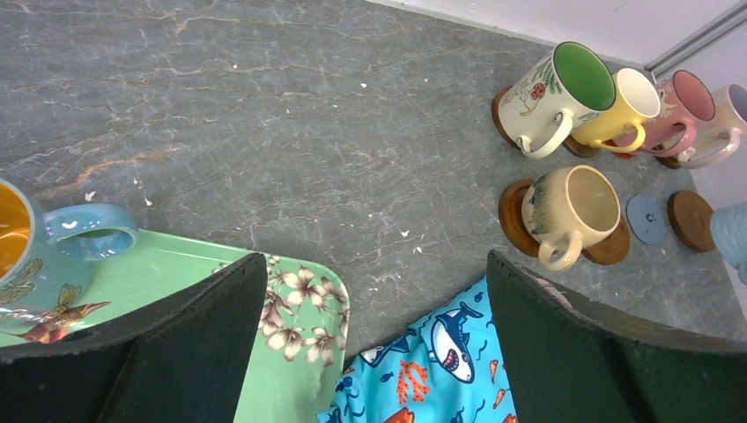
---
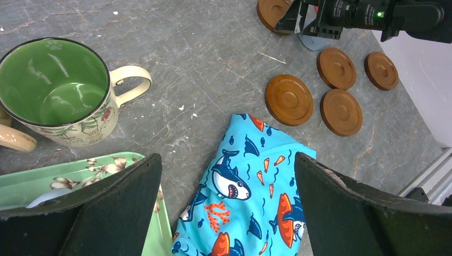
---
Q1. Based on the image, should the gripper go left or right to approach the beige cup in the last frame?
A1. Left

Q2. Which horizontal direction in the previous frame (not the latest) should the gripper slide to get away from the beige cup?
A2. Left

